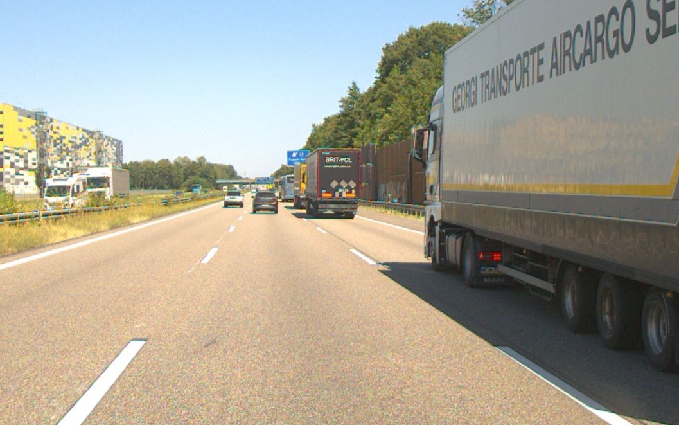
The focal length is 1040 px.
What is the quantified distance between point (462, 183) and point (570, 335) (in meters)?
6.84

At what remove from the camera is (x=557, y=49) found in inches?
487

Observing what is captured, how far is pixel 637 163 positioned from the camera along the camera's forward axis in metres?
9.71

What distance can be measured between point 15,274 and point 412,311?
28.0 feet

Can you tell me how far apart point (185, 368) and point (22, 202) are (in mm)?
26612

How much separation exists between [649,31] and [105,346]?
5804 millimetres

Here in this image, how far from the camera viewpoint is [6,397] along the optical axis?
7478 millimetres

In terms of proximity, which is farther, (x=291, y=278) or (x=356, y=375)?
(x=291, y=278)

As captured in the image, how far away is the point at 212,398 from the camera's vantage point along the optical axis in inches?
298

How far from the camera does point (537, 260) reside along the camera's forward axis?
13955 millimetres

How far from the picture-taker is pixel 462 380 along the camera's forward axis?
332 inches

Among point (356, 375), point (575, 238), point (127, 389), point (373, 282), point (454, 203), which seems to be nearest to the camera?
point (127, 389)

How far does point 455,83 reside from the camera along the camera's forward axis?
18388mm

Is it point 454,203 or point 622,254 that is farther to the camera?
point 454,203

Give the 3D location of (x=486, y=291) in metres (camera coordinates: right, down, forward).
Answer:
(2.24, 1.15, 16.01)

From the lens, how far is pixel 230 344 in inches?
408

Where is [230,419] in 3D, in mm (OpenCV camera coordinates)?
(-732, 1326, 6974)

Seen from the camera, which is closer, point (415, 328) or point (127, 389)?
point (127, 389)

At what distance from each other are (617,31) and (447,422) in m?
4.91

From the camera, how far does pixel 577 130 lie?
11.5 metres

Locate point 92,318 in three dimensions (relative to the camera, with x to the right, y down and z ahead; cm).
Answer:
(-293, 119, 1219)

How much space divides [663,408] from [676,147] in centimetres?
234

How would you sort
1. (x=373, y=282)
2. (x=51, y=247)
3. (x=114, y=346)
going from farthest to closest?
(x=51, y=247)
(x=373, y=282)
(x=114, y=346)
